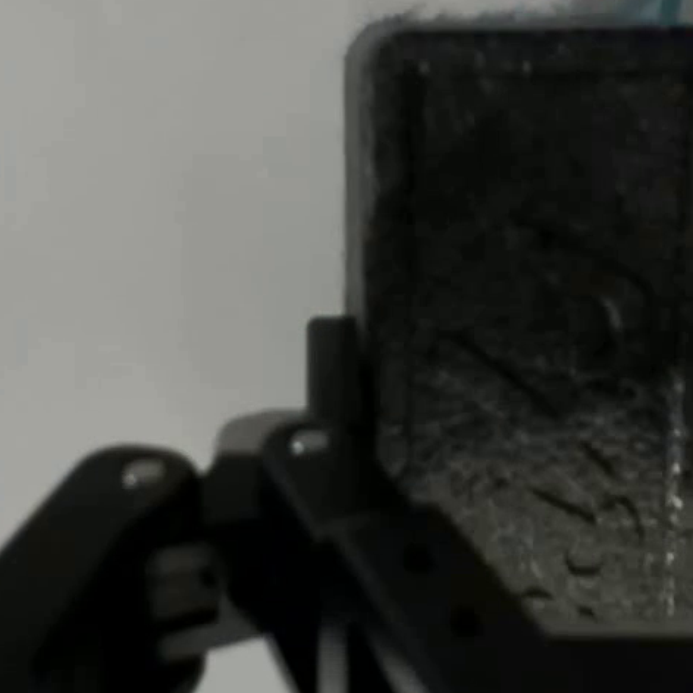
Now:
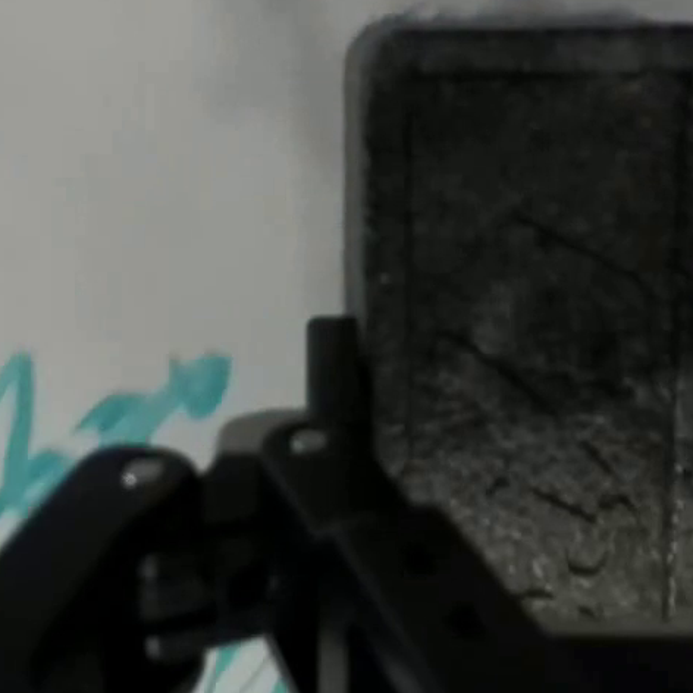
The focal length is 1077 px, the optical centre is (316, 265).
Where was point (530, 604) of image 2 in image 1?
on the gripper
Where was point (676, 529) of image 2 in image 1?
moved
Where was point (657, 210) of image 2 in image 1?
moved
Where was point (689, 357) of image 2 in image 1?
on the gripper
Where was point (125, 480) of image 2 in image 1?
on the gripper
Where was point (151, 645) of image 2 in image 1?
on the gripper
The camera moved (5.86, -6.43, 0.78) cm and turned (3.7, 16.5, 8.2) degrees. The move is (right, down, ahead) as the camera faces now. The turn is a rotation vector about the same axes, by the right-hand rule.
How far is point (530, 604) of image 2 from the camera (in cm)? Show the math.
Match in image 1: it moves with the camera, so can't triangulate
Estimated depth ≈ 14.6 cm
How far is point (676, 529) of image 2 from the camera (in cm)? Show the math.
Match in image 1: it moved, so can't triangulate
Estimated depth ≈ 14.6 cm
